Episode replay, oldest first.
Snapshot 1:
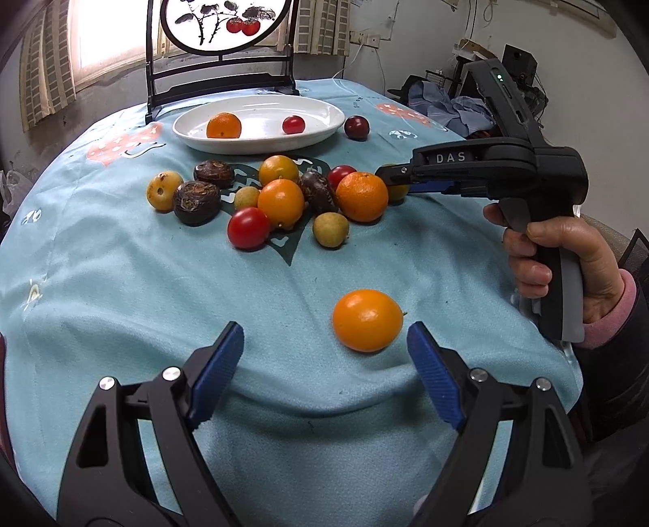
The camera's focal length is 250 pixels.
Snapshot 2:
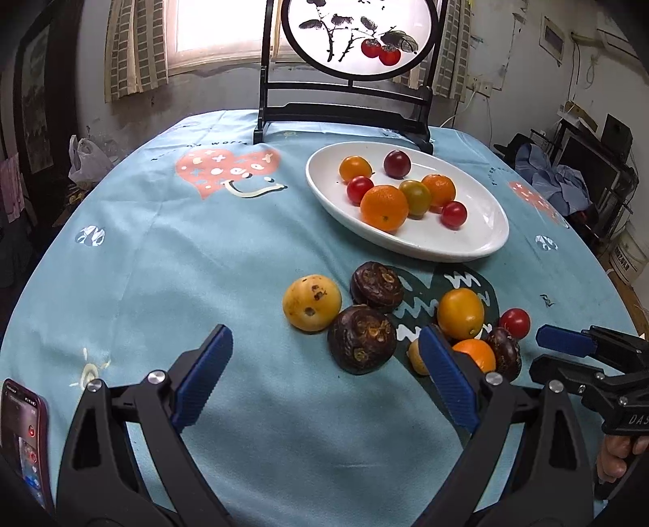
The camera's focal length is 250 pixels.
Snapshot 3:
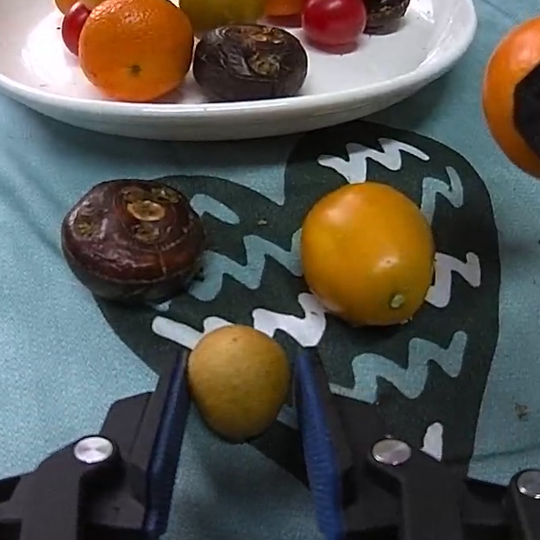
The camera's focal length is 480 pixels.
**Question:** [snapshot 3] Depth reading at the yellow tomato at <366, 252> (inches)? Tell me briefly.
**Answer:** Roughly 4.5 inches.

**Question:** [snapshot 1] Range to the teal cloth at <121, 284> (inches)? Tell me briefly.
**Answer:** Roughly 5.4 inches from the viewpoint.

